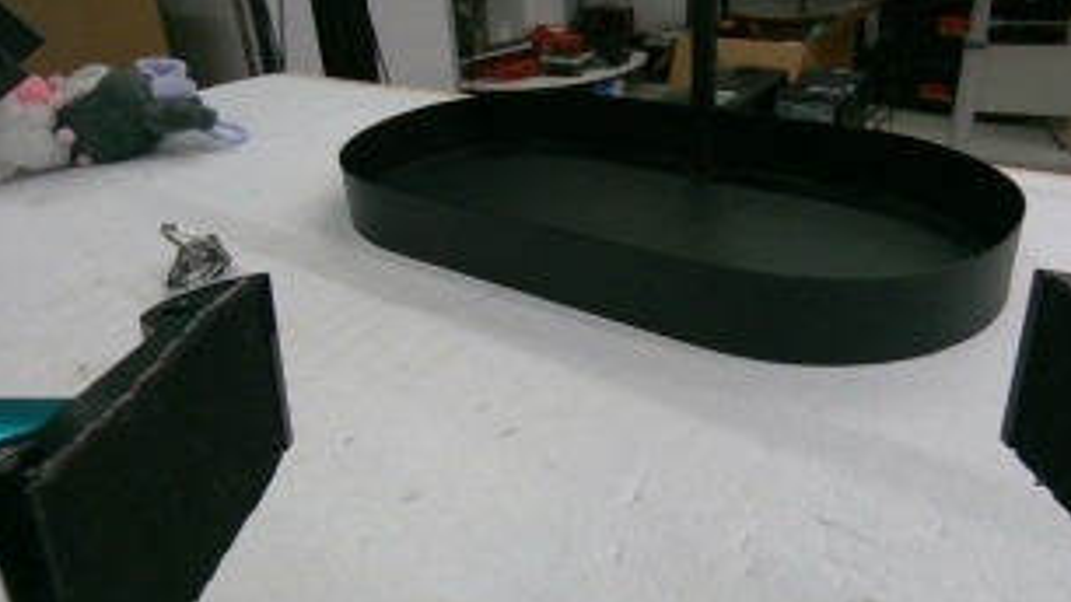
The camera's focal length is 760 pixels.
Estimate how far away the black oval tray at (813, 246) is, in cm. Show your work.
Physical size ≈ 24.6 cm
Edges: (345, 178), (1010, 273)
Size in pixels = √((1010 - 345)² + (273 - 178)²) = 672 px
Distance = focal length · physical size / size in pixels = 760 · 24.6 / 672 = 27.8 cm
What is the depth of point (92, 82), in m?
0.45
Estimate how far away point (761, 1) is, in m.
2.91
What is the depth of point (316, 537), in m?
0.18
